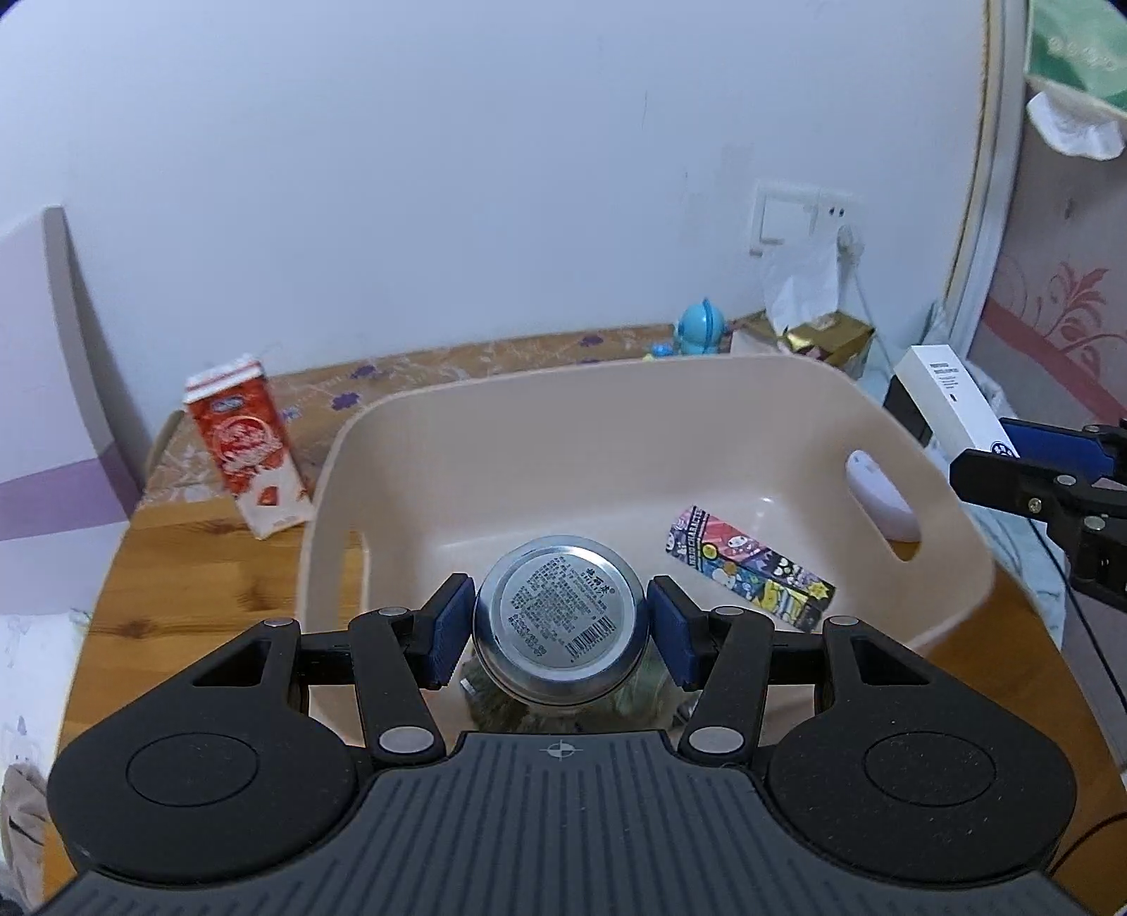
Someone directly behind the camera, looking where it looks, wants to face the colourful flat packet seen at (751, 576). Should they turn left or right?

right

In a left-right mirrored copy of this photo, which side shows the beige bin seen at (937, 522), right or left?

left

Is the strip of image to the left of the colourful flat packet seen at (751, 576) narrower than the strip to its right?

no

